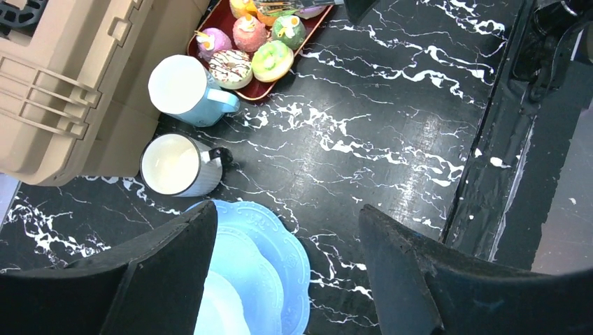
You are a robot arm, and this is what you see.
Which one's further back, the tan toolbox or the white mug @ (180, 163)?
A: the white mug
B: the tan toolbox

A

Guess the length of the light-blue mug @ (188, 97).
A: 21 cm
B: 38 cm
C: 11 cm

C

Not the length, the width: how wide is the light-blue mug @ (188, 97)?
A: 13 cm
B: 4 cm
C: 8 cm

C

The white mug @ (180, 163), length end to end?
A: 22 cm
B: 12 cm
C: 41 cm
D: 76 cm

B

